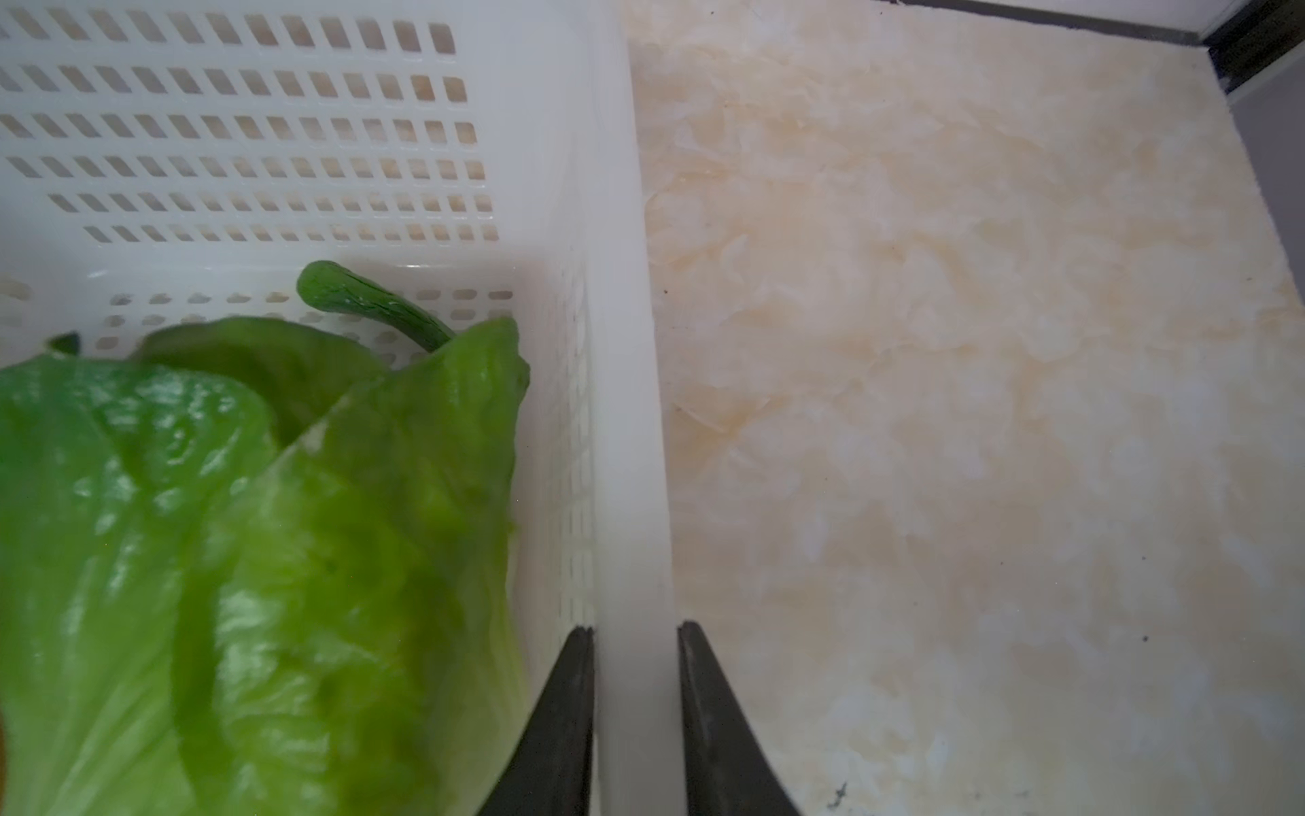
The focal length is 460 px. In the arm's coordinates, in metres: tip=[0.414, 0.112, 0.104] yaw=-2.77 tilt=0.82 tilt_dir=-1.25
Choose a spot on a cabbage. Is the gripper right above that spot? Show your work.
Cabbage: pixel (247, 566)
Spot straight below the gripper: (629, 649)
Gap right in the image: about -0.061 m
Gap up in the image: about 0.015 m
Image right, in the arm's axes = (cos(yaw), sin(yaw)) = (cos(-2.77), sin(-2.77)) = (-0.932, -0.363)
Image up, in the arm's axes = (-sin(yaw), cos(yaw)) = (0.363, -0.932)
Move = gap right * image right + gap up * image up = -0.061 * (-0.932, -0.363) + 0.015 * (0.363, -0.932) = (0.062, 0.008) m
Goal = tip + move = (0.414, 0.112) + (0.062, 0.008) = (0.476, 0.120) m
Distance to move = sqrt(0.062^2 + 0.008^2) = 0.063 m
Lined up (within 0.02 m)? 0.063 >= 0.02, so no
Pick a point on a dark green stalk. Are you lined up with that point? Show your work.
Dark green stalk: pixel (367, 300)
Spot straight below the gripper: (629, 649)
Gap right in the image: about -0.105 m
Gap up in the image: about 0.112 m
Image right, in the arm's axes = (cos(yaw), sin(yaw)) = (cos(-2.77), sin(-2.77)) = (-0.932, -0.363)
Image up, in the arm's axes = (-sin(yaw), cos(yaw)) = (0.363, -0.932)
Move = gap right * image right + gap up * image up = -0.105 * (-0.932, -0.363) + 0.112 * (0.363, -0.932) = (0.139, -0.066) m
Goal = tip + move = (0.414, 0.112) + (0.139, -0.066) = (0.553, 0.046) m
Distance to move = sqrt(0.139^2 + (-0.066)^2) = 0.154 m
Lined up (within 0.02 m)? 0.154 >= 0.02, so no
